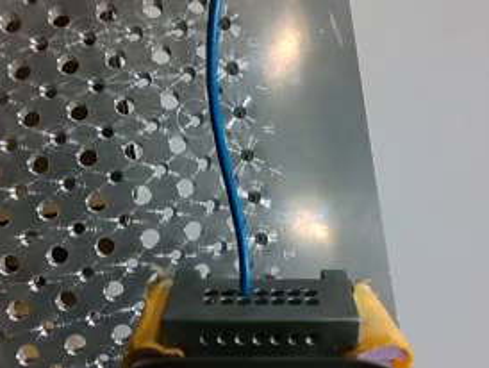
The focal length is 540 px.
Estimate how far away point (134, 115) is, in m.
0.237
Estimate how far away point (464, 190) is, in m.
0.285
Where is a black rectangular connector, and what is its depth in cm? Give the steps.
Pixel: (298, 318)
Edges: (165, 313), (357, 313)
Size in the image = 357 - 165 = 192 px
True size ≈ 3.8 cm
Distance from the camera = focal length · true size / size in the image = 540 · 3.8 / 192 = 10.7 cm
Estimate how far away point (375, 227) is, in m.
0.263
